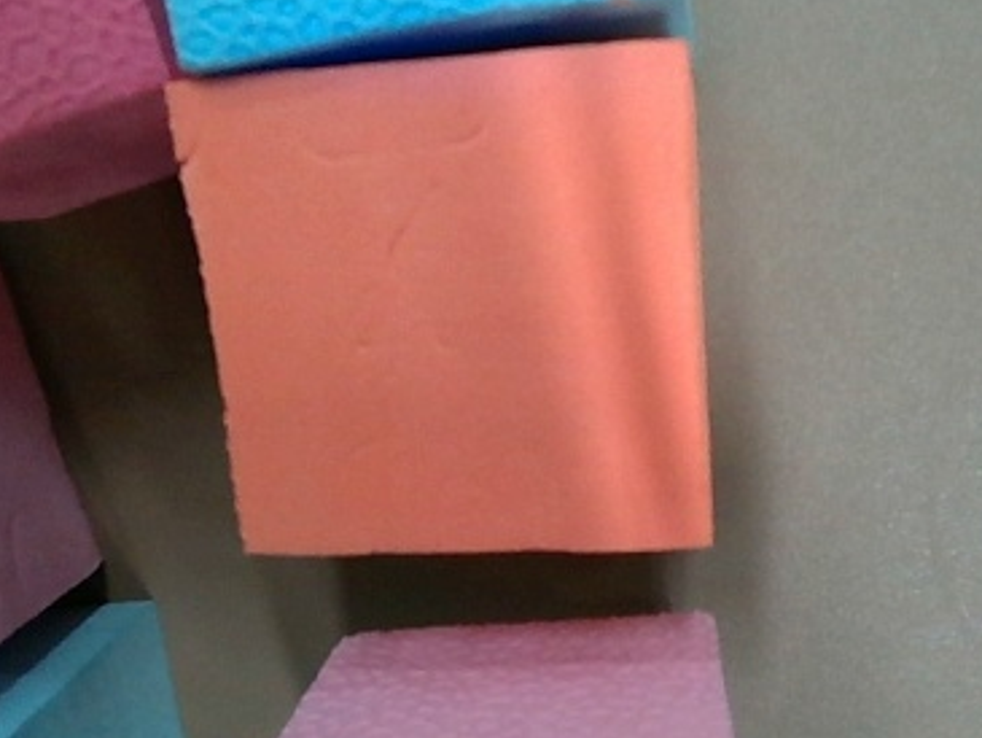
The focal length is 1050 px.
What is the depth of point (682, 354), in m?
0.124
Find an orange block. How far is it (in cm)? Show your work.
Pixel: (453, 246)
Opposite edges: (429, 61), (458, 550)
Size in pixels = √((458 − 429)² + (550 − 61)²) = 490 px
Actual size ≈ 5.8 cm
Distance = focal length × actual size ÷ size in pixels = 1050 × 5.8 ÷ 490 = 12.4 cm
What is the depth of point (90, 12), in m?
0.120
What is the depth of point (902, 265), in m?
0.174
